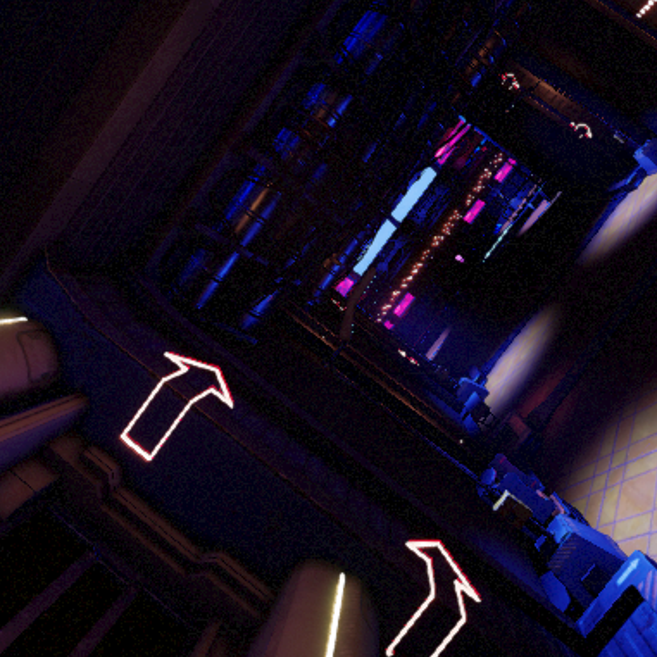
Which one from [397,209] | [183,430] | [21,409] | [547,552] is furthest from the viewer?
[397,209]

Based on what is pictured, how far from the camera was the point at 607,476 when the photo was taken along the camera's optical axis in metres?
11.2

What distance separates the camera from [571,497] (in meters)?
11.9

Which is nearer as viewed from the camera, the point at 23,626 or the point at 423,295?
the point at 23,626

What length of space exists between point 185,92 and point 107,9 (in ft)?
4.20

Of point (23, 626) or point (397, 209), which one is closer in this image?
point (23, 626)

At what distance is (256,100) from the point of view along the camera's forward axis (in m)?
8.56

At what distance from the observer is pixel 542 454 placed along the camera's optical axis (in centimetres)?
1440

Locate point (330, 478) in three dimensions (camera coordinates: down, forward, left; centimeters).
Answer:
(204, 789, -3)

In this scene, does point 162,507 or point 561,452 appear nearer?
point 162,507

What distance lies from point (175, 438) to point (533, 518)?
7098 mm

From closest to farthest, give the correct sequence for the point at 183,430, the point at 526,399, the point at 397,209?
1. the point at 183,430
2. the point at 526,399
3. the point at 397,209

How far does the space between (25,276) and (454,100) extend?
1607 cm

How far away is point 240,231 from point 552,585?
856cm

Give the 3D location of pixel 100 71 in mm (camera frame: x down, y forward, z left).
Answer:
(-2836, 5828, 2498)

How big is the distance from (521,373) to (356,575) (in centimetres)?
1505

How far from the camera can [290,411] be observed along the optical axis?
8536 millimetres

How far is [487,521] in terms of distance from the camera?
11993mm

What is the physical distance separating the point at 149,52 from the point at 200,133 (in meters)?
2.25

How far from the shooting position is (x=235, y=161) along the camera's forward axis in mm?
9466

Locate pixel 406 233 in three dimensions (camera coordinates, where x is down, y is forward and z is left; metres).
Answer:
(-7.57, 42.45, -6.05)

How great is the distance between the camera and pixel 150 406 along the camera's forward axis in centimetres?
654

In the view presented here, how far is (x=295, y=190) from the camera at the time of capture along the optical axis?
9.23 m
